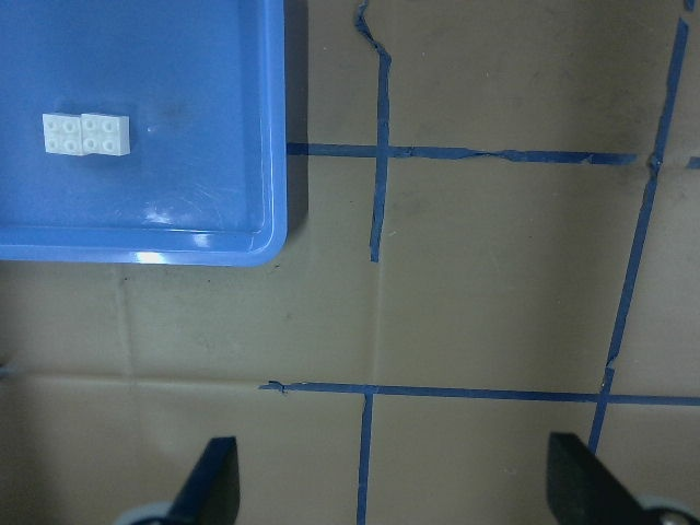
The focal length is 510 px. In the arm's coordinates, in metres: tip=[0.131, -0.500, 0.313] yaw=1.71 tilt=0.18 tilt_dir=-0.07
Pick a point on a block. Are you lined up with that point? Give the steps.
Block: pixel (61, 128)
Going straight down, the gripper lands at: (378, 235)
Error right in the picture ≈ -0.265 m
Error up in the picture ≈ 0.101 m
Picture right, in the arm's axes = (cos(yaw), sin(yaw)) = (cos(1.71), sin(1.71)) = (-0.139, 0.990)
Picture up, in the arm's axes = (-sin(yaw), cos(yaw)) = (-0.990, -0.139)
Move = error right * picture right + error up * picture up = -0.265 * (-0.139, 0.990) + 0.101 * (-0.990, -0.139) = (-0.063, -0.276) m
New position = tip + move = (0.131, -0.500) + (-0.063, -0.276) = (0.068, -0.776) m
Distance to move = sqrt((-0.063)^2 + (-0.276)^2) = 0.283 m
Lined up (within 0.02 m)? 0.283 >= 0.02, so no
